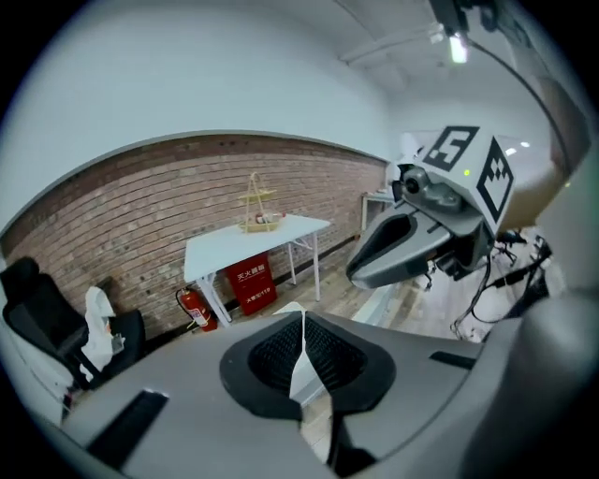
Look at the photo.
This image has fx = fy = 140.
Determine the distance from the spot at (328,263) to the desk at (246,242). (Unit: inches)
51.4 in
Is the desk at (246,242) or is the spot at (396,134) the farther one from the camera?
The spot at (396,134)
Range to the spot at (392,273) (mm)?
110 mm
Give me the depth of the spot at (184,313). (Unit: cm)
89.4 cm
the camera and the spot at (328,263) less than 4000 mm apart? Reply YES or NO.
YES
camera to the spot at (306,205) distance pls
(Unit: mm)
1475 mm
